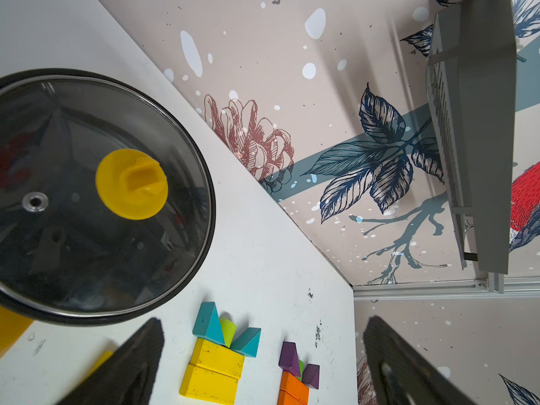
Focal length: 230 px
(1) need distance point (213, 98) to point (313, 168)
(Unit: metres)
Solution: Around 0.258m.
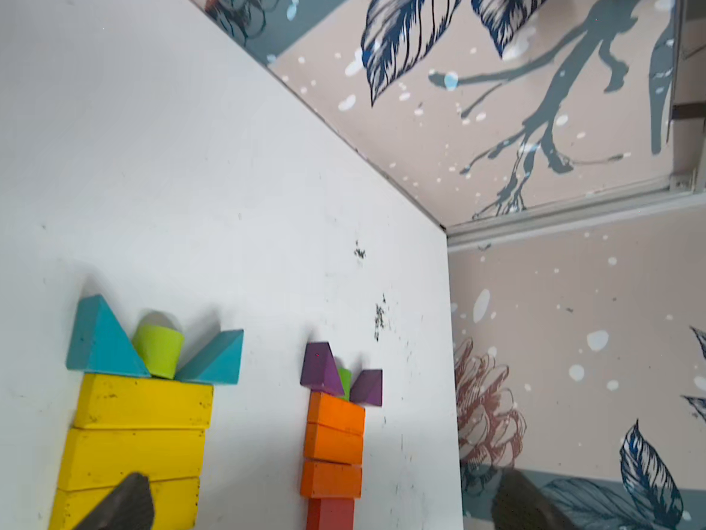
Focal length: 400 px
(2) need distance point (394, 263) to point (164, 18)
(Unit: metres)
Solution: Around 0.427m.
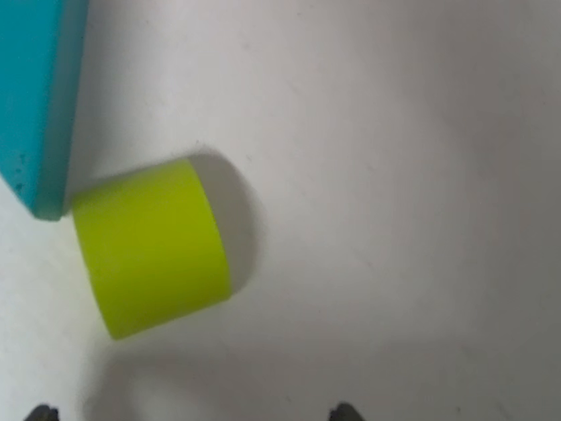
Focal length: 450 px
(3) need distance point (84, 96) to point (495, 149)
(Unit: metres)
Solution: Around 0.116m.
